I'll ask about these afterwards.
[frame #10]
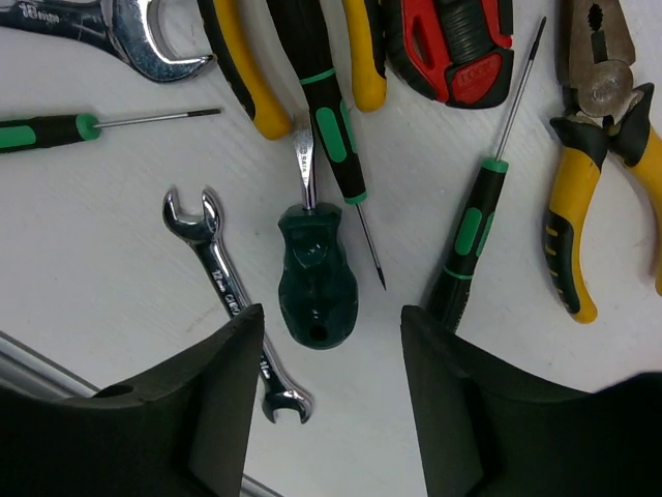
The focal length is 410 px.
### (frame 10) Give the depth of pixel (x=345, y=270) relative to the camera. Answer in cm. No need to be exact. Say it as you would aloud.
seventeen centimetres

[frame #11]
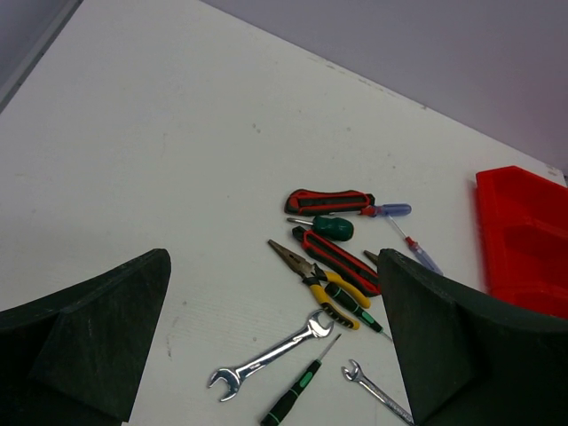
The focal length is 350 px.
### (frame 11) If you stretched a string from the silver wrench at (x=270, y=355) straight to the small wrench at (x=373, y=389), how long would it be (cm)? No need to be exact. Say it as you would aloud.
fourteen centimetres

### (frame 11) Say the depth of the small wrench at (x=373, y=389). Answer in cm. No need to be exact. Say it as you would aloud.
forty-three centimetres

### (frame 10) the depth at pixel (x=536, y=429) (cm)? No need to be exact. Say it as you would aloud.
five centimetres

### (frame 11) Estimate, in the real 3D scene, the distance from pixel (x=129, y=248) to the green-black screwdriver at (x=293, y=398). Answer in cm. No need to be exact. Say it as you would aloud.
twenty-five centimetres

